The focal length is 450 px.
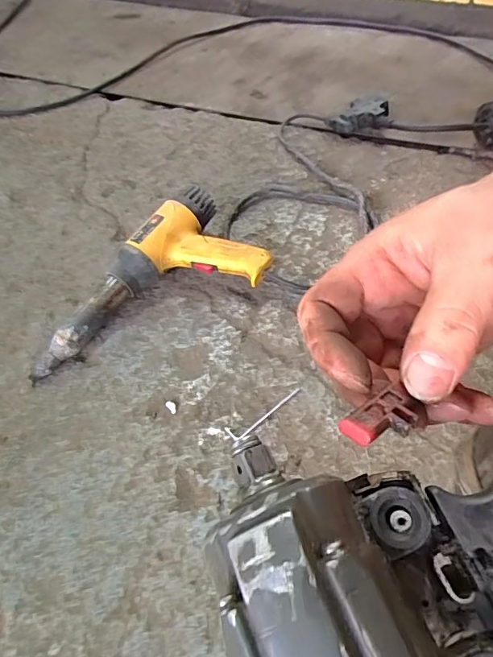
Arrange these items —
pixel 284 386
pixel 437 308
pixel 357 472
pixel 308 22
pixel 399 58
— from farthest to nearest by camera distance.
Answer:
pixel 308 22 → pixel 399 58 → pixel 284 386 → pixel 357 472 → pixel 437 308

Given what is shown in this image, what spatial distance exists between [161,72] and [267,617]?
1045 millimetres

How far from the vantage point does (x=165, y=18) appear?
1.101m

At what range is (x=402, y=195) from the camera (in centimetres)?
66.0

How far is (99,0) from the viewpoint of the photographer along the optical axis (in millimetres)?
1232

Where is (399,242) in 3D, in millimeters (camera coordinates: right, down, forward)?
(69, -38, 203)

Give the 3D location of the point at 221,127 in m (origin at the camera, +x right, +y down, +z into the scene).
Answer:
(-0.044, -0.359, 0.810)

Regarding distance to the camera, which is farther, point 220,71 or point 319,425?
point 220,71

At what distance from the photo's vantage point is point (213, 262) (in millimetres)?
539

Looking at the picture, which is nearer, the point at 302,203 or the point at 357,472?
the point at 357,472

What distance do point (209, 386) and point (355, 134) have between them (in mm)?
518

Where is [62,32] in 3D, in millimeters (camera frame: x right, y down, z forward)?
(-451, -725, 1109)

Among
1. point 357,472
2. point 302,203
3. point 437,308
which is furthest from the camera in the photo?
point 302,203

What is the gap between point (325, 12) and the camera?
101.3 centimetres

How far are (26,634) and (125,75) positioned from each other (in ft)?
3.226

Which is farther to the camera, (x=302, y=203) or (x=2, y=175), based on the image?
(x=2, y=175)

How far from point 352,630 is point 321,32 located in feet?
3.706

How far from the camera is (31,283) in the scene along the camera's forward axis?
1.928 ft

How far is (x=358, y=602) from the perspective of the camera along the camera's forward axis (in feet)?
0.395

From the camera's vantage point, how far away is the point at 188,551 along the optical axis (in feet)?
1.259

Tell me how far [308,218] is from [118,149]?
0.375 m

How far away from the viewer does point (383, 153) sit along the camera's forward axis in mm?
723

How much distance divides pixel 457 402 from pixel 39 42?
1.273m
